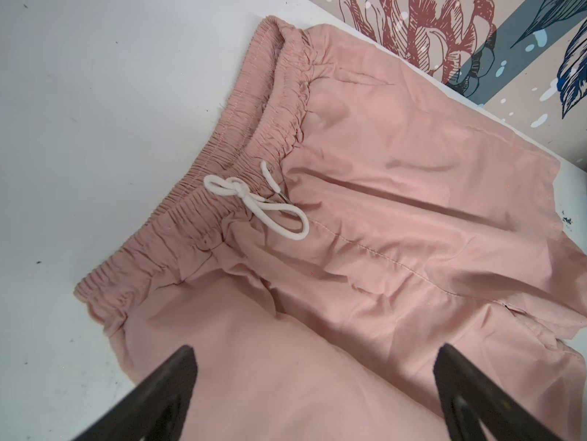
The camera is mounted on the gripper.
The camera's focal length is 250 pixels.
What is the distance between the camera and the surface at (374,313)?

Roughly 8.9 in

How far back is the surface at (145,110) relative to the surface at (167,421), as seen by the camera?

Roughly 5.5 in

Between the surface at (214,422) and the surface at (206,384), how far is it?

Roughly 0.9 in

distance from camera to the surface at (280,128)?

Roughly 9.7 in

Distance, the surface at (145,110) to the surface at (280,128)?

Roughly 4.6 in

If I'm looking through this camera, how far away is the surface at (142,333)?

Roughly 6.9 in

